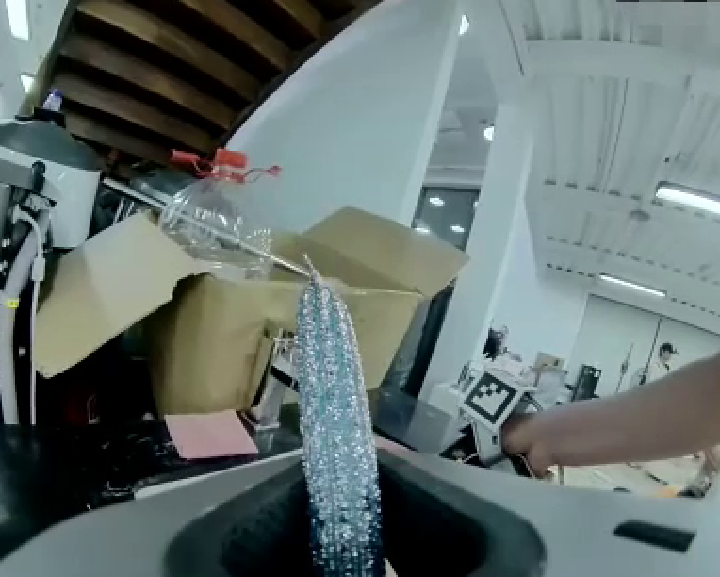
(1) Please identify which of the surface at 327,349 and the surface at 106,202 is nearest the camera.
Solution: the surface at 327,349
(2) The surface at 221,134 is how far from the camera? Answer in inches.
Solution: about 70.7 inches
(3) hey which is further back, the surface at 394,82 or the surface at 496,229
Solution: the surface at 496,229
